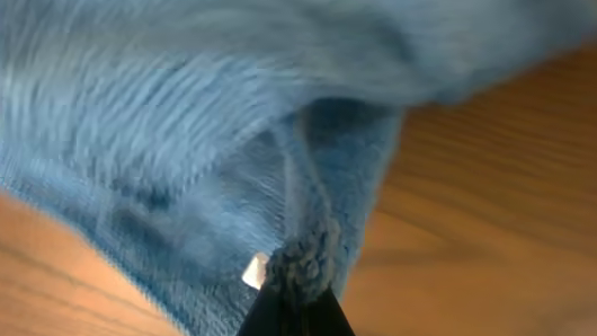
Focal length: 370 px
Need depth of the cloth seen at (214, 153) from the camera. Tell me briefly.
Along the camera's viewing axis, the cloth seen at (214, 153) is 177 millimeters out.
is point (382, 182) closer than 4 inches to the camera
nope
